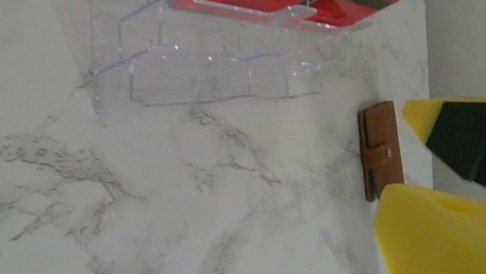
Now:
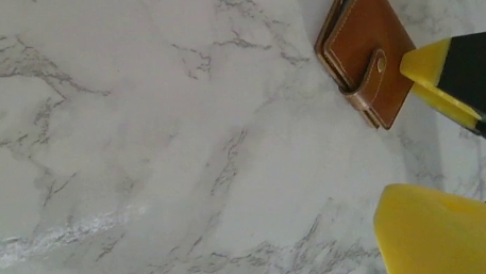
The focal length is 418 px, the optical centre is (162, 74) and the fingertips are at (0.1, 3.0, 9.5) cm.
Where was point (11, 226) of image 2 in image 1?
out of view
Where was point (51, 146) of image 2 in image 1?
[101, 237]
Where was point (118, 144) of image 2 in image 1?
[145, 239]
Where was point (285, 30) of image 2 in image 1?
[265, 157]
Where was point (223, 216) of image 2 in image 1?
out of view
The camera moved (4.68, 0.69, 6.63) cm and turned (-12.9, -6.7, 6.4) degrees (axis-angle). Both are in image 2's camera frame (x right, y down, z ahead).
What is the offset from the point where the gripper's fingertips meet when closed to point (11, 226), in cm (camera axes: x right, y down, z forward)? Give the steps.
Match in image 1: out of view, so can't triangulate
Depth ≈ 16.3 cm
Right of the camera = (x − centre x) × depth / focal length = (11 − 162) × 16.3 / 418 = -5.9 cm
Down from the camera = (y − centre y) × depth / focal length = (226 − 74) × 16.3 / 418 = 5.9 cm
Offset = (right, down, depth) − fingertips = (-5.9, 5.9, 16.3) − (0.1, 3.0, 9.5) = (-6.0, 2.9, 6.8) cm
Is that point where the fingertips would close? no
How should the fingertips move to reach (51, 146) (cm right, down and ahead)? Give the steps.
Match in image 1: (101, 237)
Lens distortion: small
With the camera's turn undone = (101, 237) rotated by (12.9, 6.7, -6.4) degrees = (165, 138)
Disparity in x = 165 − 51 = 114 px
Pixels from centre = 165 − 162 = 3 px
Depth = (focal length × move right − pixels from centre × move ahead) / disparity = (418 × 4.68 − 3 × 6.63) / 114 = (1956.24 − 19.89) / 114 = 1936.35 / 114 = 17.0 cm
Right of the camera = (x − centre x) × depth / focal length = (51 − 162) × 17.0 / 418 = -4.5 cm
Down from the camera = (y − centre y) × depth / focal length = (146 − 74) × 17.0 / 418 = 2.9 cm
Offset = (right, down, depth) − fingertips = (-4.5, 2.9, 17.0) − (0.1, 3.0, 9.5) = (-4.6, -0.1, 7.5) cm
Is that point where the fingertips would close? no
